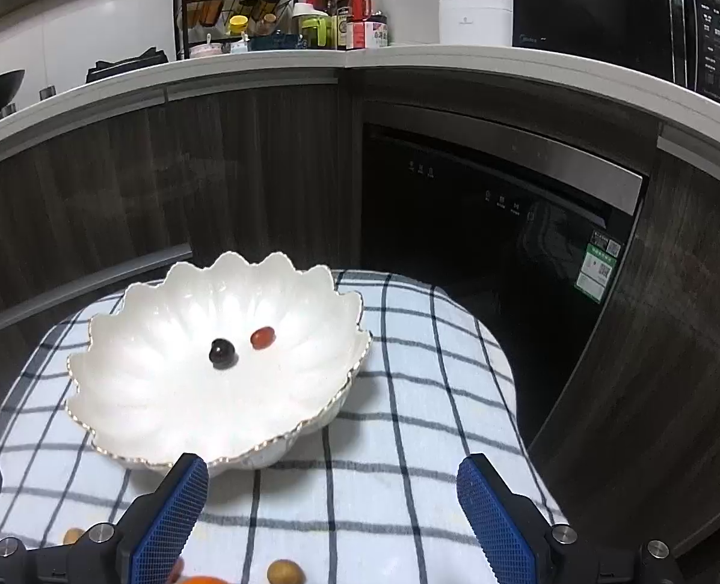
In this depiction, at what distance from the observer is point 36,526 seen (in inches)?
6.87

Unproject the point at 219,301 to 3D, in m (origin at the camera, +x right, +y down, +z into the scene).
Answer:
(-0.164, 0.008, 0.415)

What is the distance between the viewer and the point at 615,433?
404 millimetres

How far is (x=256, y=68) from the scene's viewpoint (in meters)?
0.611

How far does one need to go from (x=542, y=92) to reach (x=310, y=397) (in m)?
0.471

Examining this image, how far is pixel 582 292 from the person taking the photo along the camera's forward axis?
43.2 centimetres

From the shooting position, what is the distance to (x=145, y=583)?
51mm

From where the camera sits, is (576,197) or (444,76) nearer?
(576,197)

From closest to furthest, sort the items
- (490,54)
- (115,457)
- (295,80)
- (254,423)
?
(115,457), (254,423), (490,54), (295,80)

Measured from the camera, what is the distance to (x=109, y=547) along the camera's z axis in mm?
52

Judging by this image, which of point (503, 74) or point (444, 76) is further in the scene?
point (444, 76)

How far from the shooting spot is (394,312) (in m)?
0.443

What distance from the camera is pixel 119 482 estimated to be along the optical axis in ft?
0.766

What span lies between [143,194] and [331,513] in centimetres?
67.6

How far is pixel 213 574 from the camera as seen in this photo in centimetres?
18.3

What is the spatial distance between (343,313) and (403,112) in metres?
0.478

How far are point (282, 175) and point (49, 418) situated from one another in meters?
0.654

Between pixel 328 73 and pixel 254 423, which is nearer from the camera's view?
pixel 254 423

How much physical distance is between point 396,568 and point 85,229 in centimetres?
76.5

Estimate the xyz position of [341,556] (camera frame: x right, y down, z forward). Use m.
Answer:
(-0.010, 0.178, 0.205)

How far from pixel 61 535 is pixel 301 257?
791mm

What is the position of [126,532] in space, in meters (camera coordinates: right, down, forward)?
(-0.054, 0.053, 0.059)

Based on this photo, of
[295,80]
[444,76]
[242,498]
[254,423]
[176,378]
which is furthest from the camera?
[295,80]
